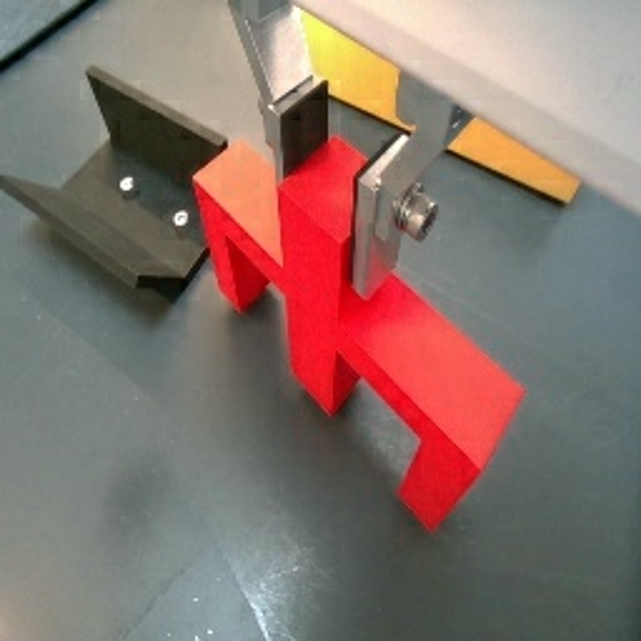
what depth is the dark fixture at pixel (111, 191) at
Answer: 11.0 inches
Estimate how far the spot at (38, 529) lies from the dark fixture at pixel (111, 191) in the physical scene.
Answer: 6.8 inches
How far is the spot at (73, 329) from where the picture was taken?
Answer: 9.5 inches
